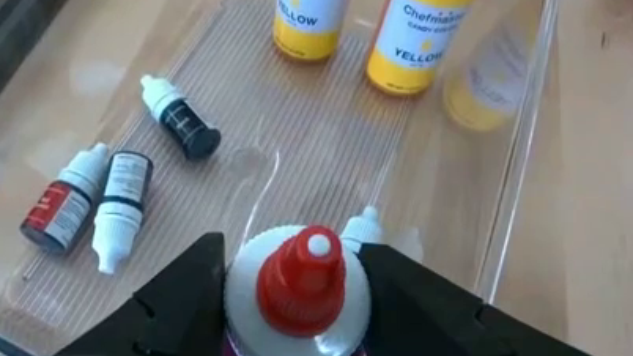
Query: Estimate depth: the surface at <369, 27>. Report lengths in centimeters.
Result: 27.3 centimeters
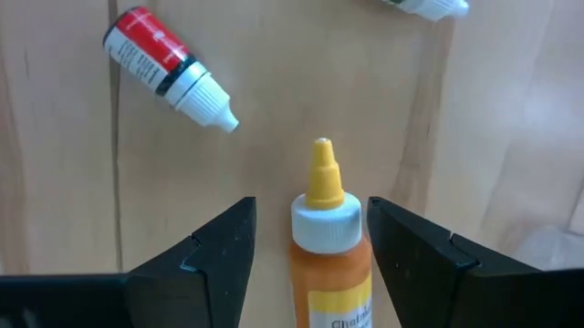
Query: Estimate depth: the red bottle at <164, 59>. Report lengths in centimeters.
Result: 9.3 centimeters
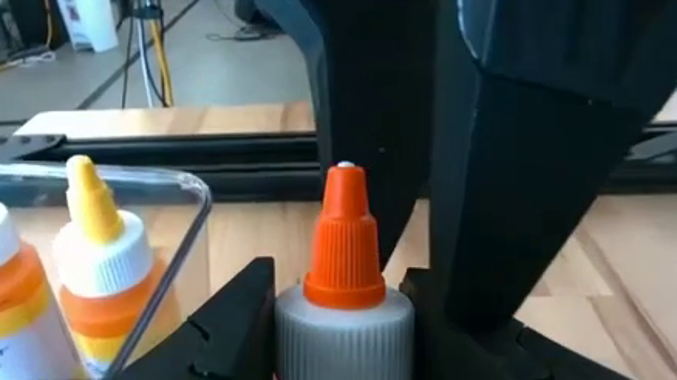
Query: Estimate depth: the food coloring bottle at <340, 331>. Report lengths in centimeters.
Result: 7.8 centimeters
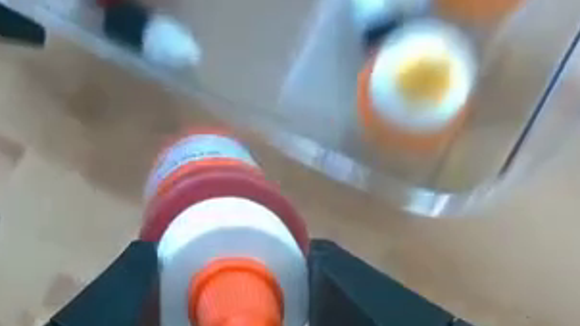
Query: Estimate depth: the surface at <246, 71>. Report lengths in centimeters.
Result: 28.7 centimeters
